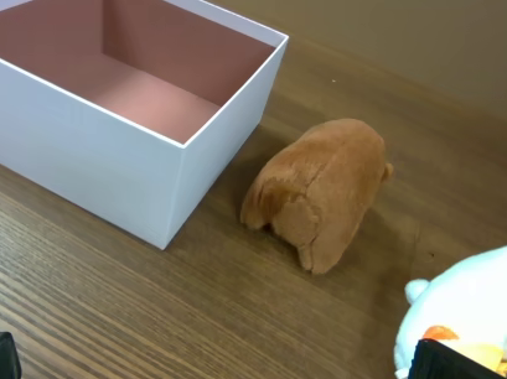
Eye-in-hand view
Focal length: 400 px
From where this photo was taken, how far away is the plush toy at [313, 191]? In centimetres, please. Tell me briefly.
The range from the camera to the plush toy at [313, 191] is 25.3 centimeters.
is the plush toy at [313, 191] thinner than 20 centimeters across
Yes.
